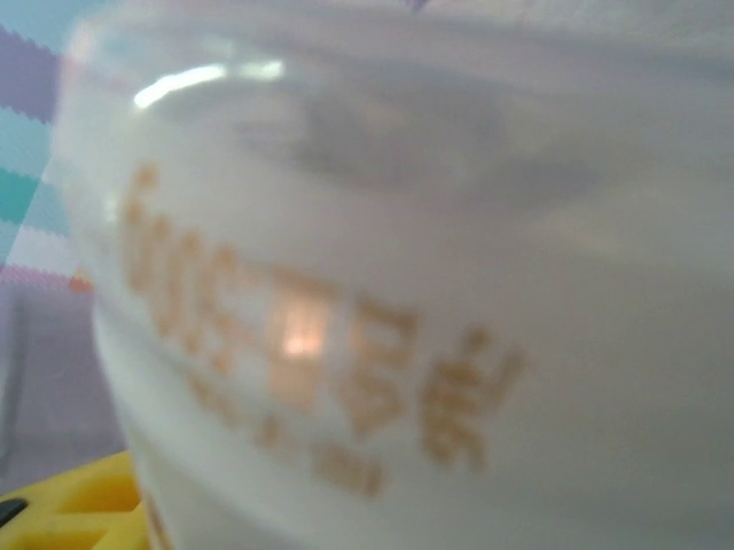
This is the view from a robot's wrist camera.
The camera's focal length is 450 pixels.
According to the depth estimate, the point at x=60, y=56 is 0.472 meters from the camera.
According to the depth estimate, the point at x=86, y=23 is 0.455 meters from the camera.
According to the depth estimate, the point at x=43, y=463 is 0.385 meters from the camera.
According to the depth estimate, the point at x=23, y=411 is 0.380 meters from the camera.
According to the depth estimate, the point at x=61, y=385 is 0.387 meters from the camera.
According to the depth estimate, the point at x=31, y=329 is 0.342 meters from the camera.
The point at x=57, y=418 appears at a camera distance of 0.395 meters.
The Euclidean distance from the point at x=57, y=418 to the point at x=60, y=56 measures 0.370 meters.
